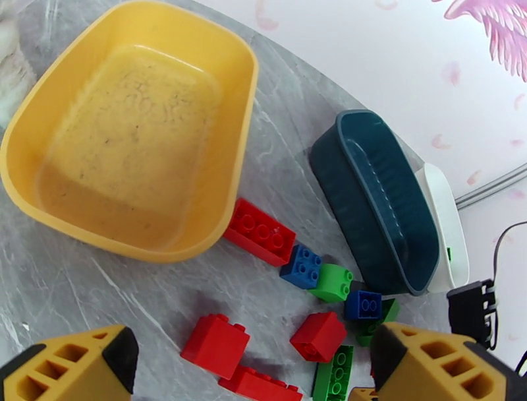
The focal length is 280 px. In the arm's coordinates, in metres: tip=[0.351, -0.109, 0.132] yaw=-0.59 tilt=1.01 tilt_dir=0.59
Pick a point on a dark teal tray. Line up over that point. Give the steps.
Dark teal tray: pixel (346, 171)
Going straight down, the gripper lands at: (170, 328)
Error right in the image ≈ 0.157 m
Error up in the image ≈ 0.158 m
Image right, in the arm's axes = (cos(yaw), sin(yaw)) = (cos(-0.59), sin(-0.59)) = (0.831, -0.556)
Image up, in the arm's axes = (-sin(yaw), cos(yaw)) = (0.556, 0.831)
Move = error right × image right + error up × image up = 0.157 × (0.831, -0.556) + 0.158 × (0.556, 0.831) = (0.218, 0.044) m
New position = tip + move = (0.351, -0.109) + (0.218, 0.044) = (0.569, -0.065) m
Distance to move = √(0.218² + 0.044²) = 0.222 m
Lined up already (within 0.02 m)? 0.222 ≥ 0.02, so no
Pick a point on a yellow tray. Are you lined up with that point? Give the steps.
Yellow tray: pixel (123, 146)
Going straight down, the gripper lands at: (170, 328)
Error right in the image ≈ -0.059 m
Error up in the image ≈ 0.141 m
Image right, in the arm's axes = (cos(yaw), sin(yaw)) = (cos(-0.59), sin(-0.59)) = (0.831, -0.556)
Image up, in the arm's axes = (-sin(yaw), cos(yaw)) = (0.556, 0.831)
Move = error right × image right + error up × image up = -0.059 × (0.831, -0.556) + 0.141 × (0.556, 0.831) = (0.029, 0.150) m
New position = tip + move = (0.351, -0.109) + (0.029, 0.150) = (0.380, 0.041) m
Distance to move = √(0.029² + 0.150²) = 0.153 m
Lined up (within 0.02 m)? 0.153 ≥ 0.02, so no
